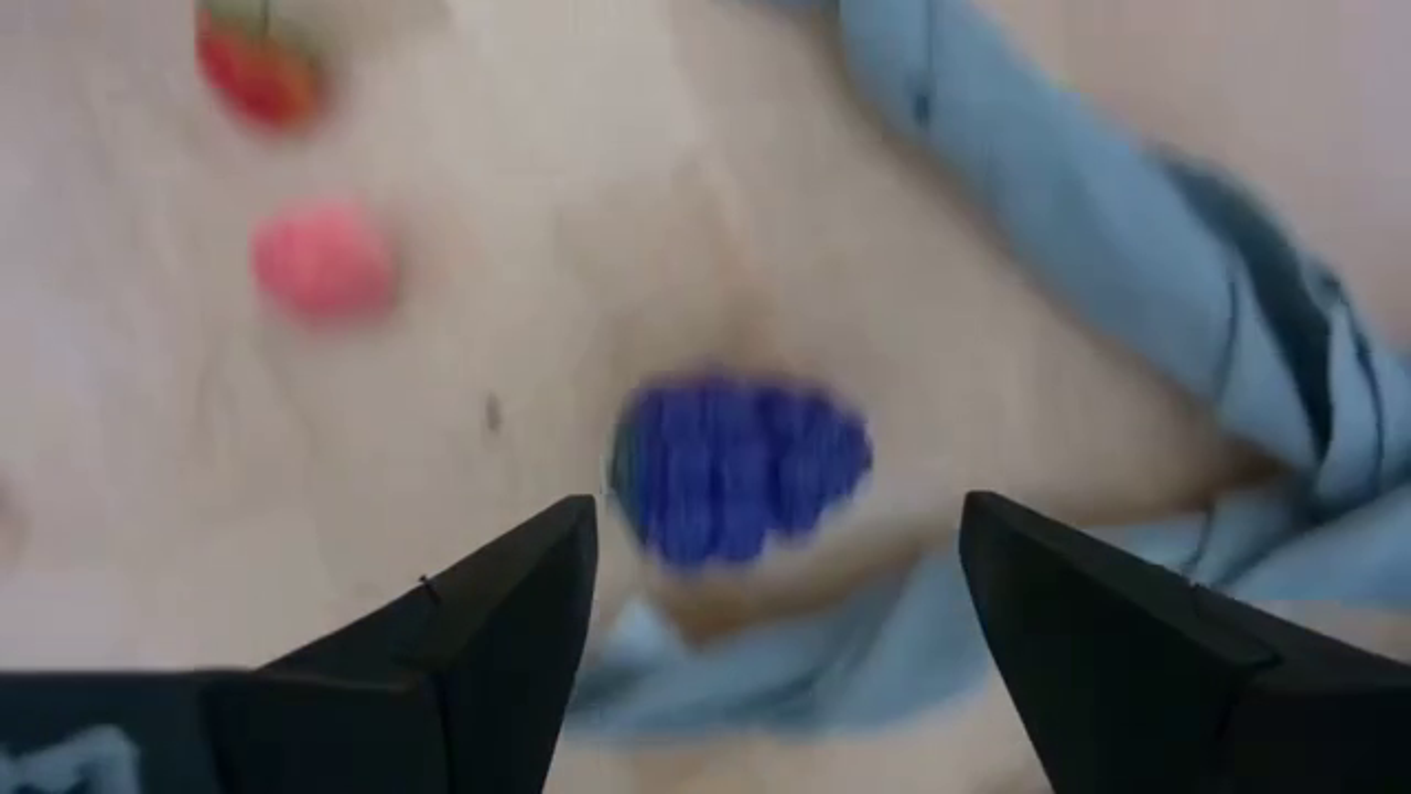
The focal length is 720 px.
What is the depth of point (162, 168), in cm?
17.1
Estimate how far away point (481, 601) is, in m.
0.070
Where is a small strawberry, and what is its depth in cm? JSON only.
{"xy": [261, 73], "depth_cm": 15.5}
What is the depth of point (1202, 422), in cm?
20.1
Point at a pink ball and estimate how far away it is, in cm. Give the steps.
Location: (320, 252)
Edges: (317, 204), (329, 321)
Apparent size = √((329 − 317)² + (321 − 204)²) = 118 px
True size ≈ 2.6 cm
Distance from the camera = focal length × true size ÷ apparent size = 720 × 2.6 ÷ 118 = 15.9 cm
